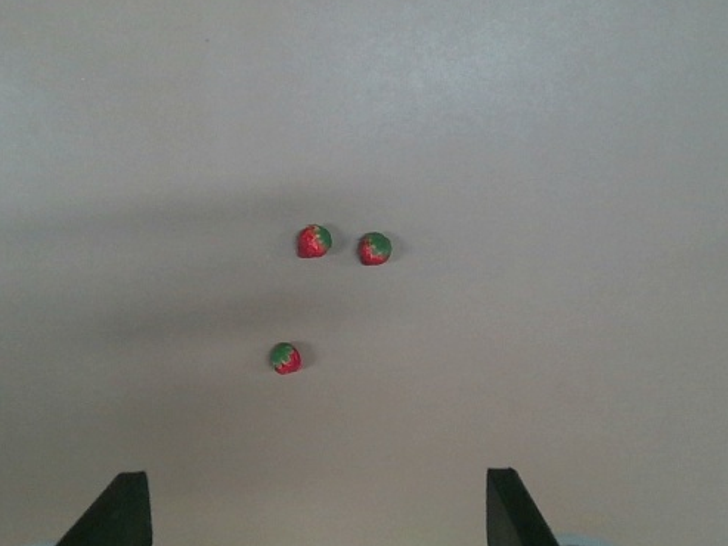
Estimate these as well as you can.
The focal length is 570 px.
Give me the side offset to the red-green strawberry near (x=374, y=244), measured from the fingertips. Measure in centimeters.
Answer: right: 3.2
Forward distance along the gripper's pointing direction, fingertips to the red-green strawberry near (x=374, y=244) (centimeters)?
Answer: 42.0
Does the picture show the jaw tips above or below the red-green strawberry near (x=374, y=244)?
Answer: below
